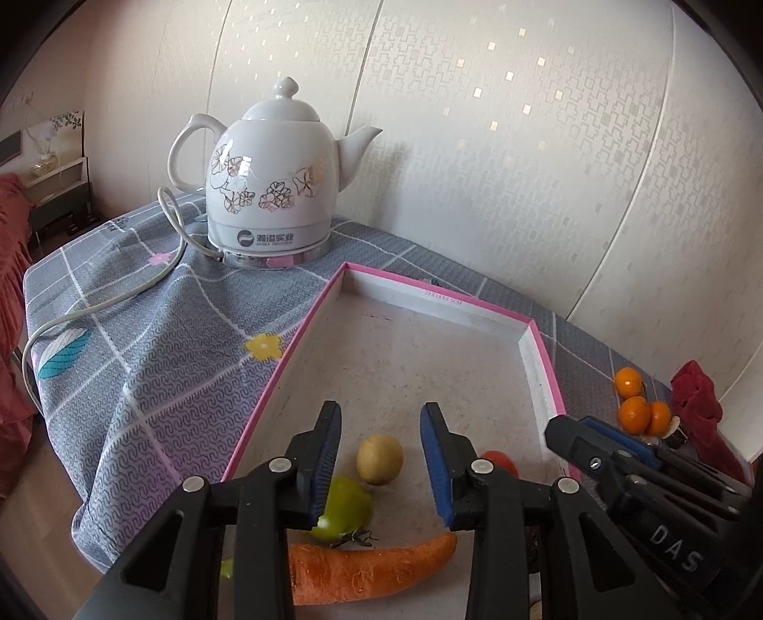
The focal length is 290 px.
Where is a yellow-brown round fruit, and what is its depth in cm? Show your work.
Position in the image: (379, 459)
Endpoints: (355, 460), (404, 460)
Span in pixels = 404 - 355 = 49 px
Physical span ≈ 2.3 cm
Depth = focal length * physical span / span in pixels = 290 * 2.3 / 49 = 13.6 cm
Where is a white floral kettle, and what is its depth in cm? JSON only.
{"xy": [274, 184], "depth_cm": 22.8}
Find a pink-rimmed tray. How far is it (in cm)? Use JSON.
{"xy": [544, 363], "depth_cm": 21.7}
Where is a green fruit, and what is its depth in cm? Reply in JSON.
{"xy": [345, 509], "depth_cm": 10.7}
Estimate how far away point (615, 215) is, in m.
0.253
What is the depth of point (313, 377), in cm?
19.2
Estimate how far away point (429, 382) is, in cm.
21.2
